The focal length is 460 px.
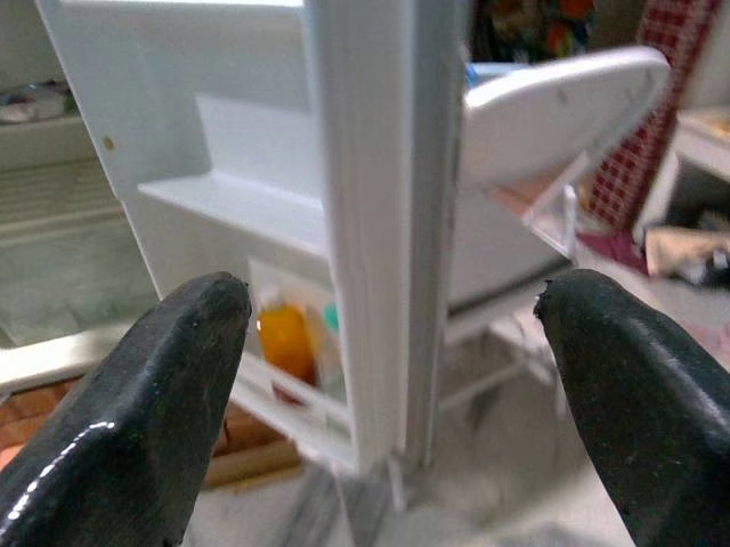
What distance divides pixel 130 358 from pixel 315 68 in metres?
0.28

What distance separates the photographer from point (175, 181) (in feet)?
1.81

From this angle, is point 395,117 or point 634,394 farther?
point 395,117

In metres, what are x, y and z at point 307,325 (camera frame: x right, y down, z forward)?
(-0.073, 0.076, 0.603)

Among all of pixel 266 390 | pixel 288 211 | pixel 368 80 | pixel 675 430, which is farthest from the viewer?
pixel 266 390

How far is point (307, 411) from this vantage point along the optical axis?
2.022ft

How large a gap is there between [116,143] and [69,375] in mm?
460

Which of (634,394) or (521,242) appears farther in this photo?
(521,242)

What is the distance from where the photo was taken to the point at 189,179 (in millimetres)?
548

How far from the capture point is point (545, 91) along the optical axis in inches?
17.99

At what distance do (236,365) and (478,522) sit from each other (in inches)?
35.15

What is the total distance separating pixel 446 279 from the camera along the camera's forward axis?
0.47 m

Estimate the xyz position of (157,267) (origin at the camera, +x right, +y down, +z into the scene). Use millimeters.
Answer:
(-275, 0, 618)

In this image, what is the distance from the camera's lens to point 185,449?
0.231ft

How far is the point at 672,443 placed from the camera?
62 mm

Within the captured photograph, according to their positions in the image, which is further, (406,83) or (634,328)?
(406,83)

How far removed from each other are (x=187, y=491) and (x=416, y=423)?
1.745ft

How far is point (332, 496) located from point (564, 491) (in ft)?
1.44

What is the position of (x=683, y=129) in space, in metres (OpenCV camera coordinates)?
(0.859, -0.369, 1.225)

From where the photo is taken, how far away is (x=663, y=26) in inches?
45.76

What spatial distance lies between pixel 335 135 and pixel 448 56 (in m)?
0.10

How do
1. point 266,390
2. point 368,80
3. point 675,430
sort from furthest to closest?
point 266,390 > point 368,80 > point 675,430

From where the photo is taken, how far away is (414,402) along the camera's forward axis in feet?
1.81
